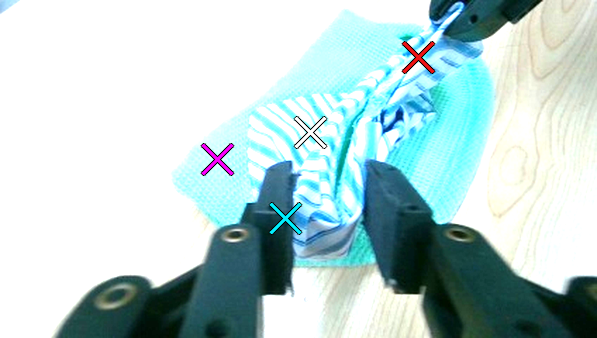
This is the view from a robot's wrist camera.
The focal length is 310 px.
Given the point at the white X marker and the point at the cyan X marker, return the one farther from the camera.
the point at the white X marker
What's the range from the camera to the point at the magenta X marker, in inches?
~5.7 inches
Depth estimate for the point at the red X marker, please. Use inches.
~5.2 inches
